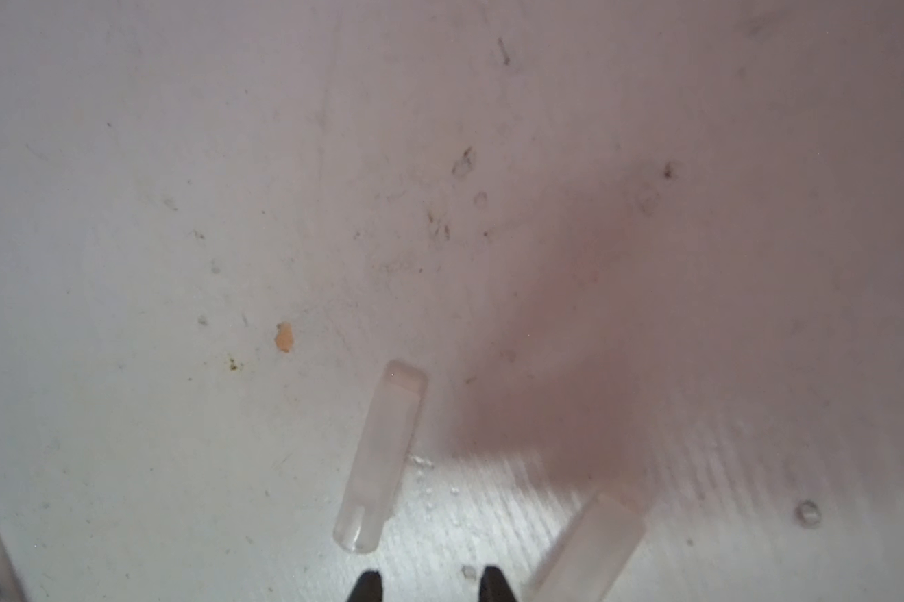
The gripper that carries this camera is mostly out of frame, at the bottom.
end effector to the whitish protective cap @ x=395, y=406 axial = 0.04 meters
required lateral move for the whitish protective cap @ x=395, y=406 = left
